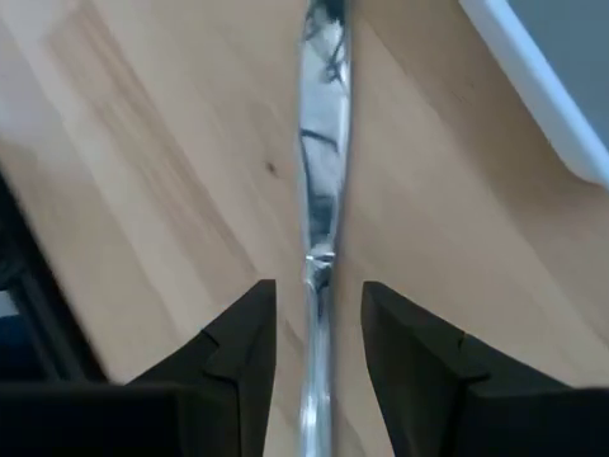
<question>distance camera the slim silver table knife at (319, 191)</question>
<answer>16.5 centimeters</answer>
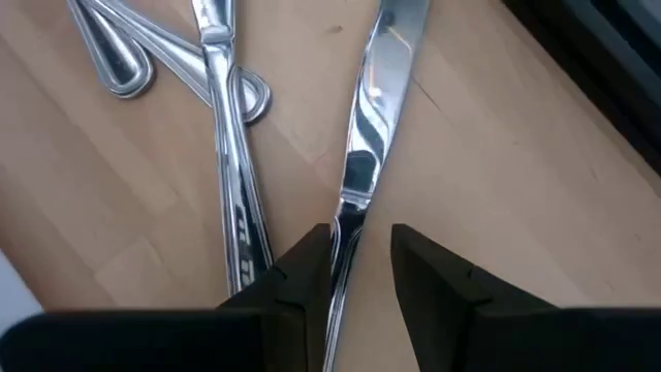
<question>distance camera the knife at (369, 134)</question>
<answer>13.0 centimeters</answer>
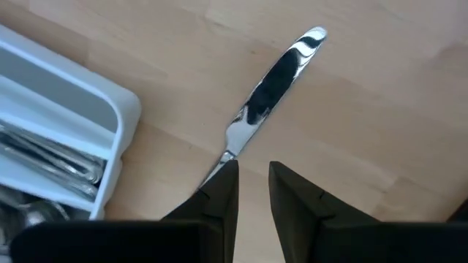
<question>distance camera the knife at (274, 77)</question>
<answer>17.5 centimeters</answer>
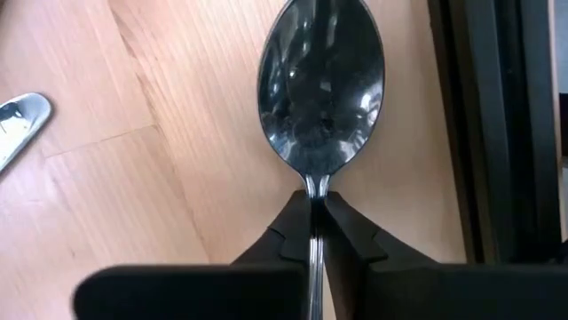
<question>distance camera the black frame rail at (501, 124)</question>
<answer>8.1 centimeters</answer>
